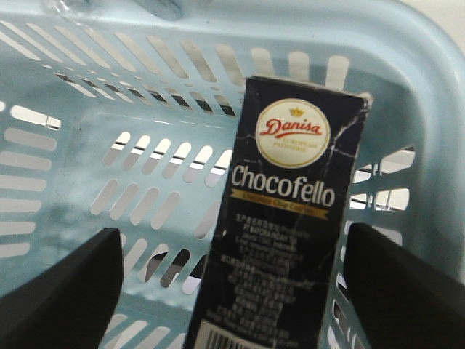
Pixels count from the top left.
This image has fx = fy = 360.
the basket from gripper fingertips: 0.184 m
